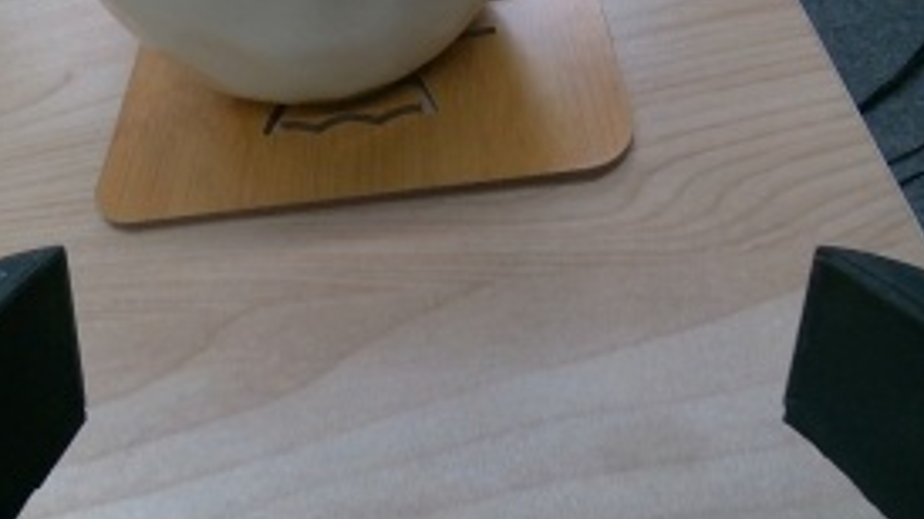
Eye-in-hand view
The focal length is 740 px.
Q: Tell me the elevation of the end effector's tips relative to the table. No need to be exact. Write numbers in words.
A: five centimetres
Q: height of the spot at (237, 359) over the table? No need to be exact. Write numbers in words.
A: zero centimetres
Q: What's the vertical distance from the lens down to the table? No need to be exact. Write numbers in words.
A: fourteen centimetres
